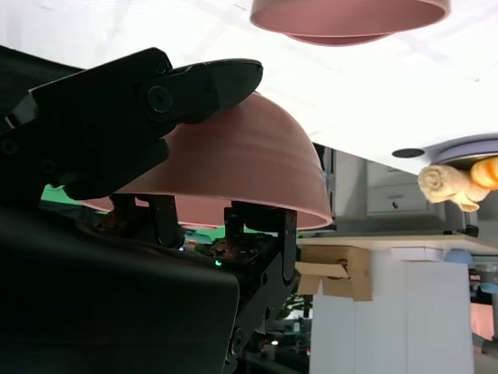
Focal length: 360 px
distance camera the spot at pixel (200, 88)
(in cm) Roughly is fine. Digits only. 10
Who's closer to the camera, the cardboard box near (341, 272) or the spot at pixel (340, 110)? spot at pixel (340, 110)
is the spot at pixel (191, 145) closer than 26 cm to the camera Yep.
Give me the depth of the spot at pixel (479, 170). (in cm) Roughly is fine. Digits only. 62
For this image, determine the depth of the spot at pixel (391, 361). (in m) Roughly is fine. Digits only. 2.10
